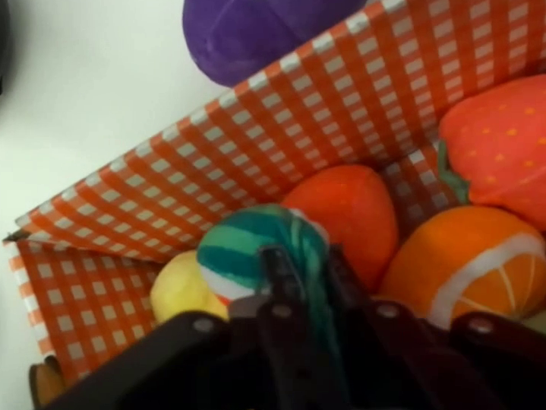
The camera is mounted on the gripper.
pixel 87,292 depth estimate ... 19.2 cm
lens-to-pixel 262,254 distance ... 16.4 cm
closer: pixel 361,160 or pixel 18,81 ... pixel 361,160
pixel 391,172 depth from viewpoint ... 23.1 cm
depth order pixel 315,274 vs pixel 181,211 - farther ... pixel 181,211
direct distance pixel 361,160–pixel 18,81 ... 21.5 cm
